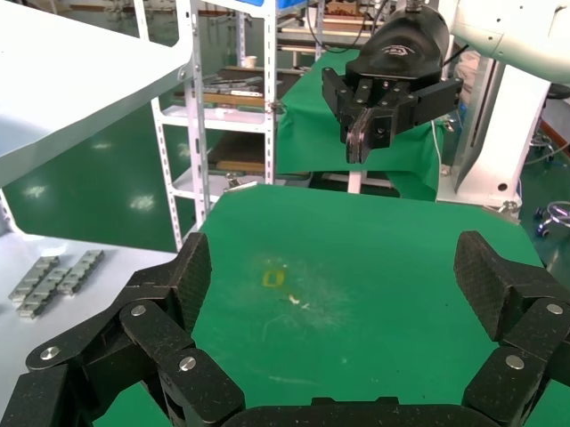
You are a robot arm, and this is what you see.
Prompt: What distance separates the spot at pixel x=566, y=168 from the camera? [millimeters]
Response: 3560mm

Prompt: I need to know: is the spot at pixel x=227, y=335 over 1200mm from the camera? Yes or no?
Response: No

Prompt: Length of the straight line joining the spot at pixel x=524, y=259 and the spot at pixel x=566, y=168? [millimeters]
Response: 3699mm

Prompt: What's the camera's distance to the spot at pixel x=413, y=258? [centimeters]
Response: 67.6cm

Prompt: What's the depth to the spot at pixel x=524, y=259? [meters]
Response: 0.682m

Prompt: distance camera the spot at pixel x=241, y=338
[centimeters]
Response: 51.3cm

